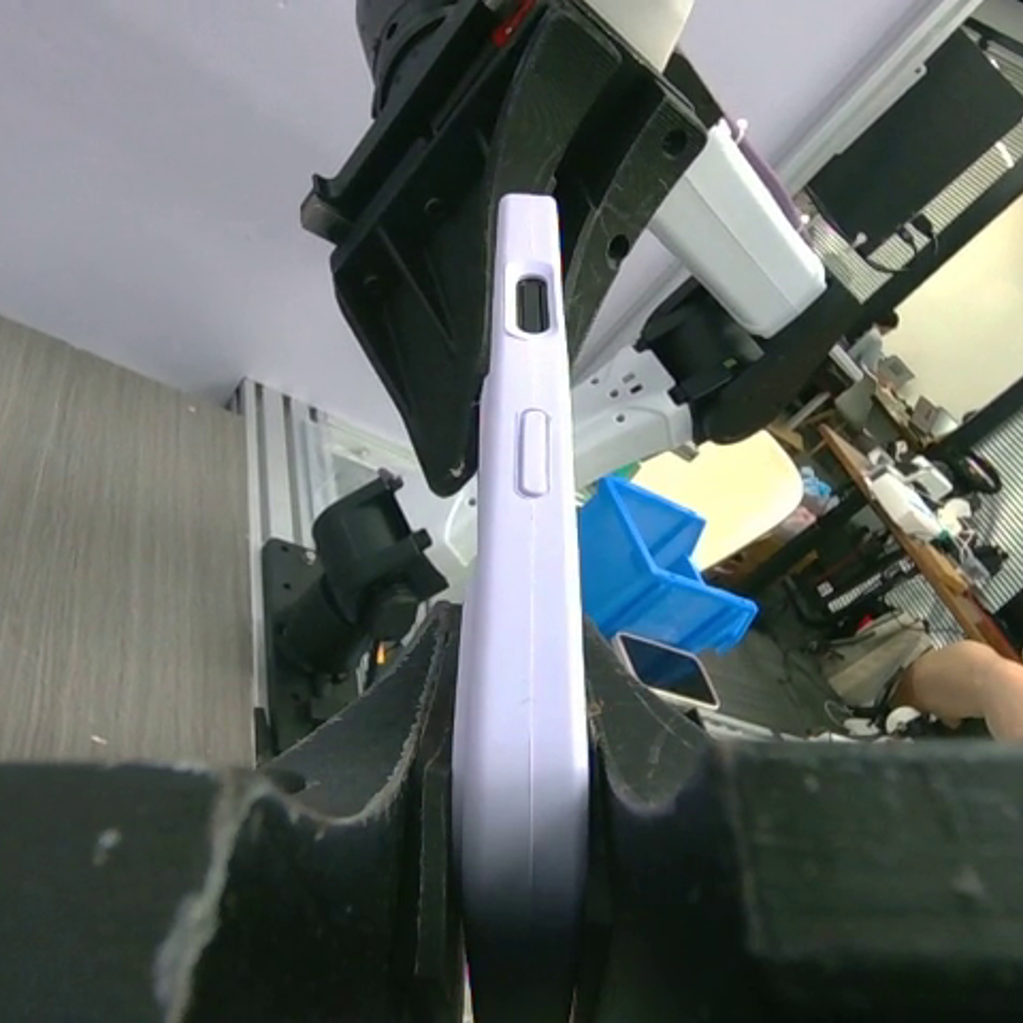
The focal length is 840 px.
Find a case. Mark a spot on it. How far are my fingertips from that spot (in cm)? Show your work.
Where the fingertips would meet: at (513, 618), depth: about 14.9 cm
Case: at (527, 514), depth: about 10.1 cm
Ahead = object depth - fingertip depth = 10.1 - 14.9 = -4.8 cm
Right of the fingertips: about 0.3 cm
Down from the fingertips: about -1.8 cm
Total distance = sqrt(ahead^2 + right^2 + down^2) = sqrt((-4.8)^2 + 0.3^2 + (-1.8)^2) = 5.1 cm
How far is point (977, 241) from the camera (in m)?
4.584
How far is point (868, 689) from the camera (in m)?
3.659
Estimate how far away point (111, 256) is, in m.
0.677
